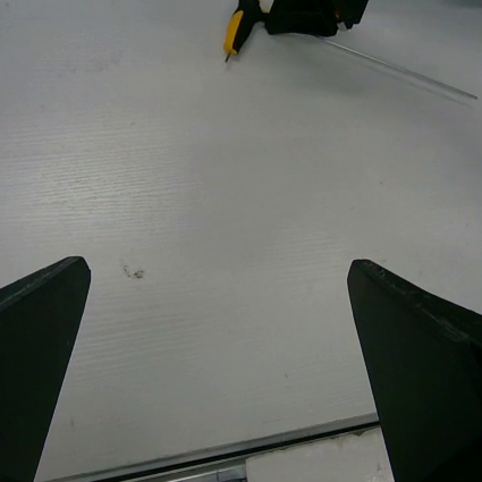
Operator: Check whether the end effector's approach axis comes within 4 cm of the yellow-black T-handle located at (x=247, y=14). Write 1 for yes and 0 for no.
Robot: 0
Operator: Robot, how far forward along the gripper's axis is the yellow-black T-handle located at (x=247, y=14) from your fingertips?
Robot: Around 325 mm forward.
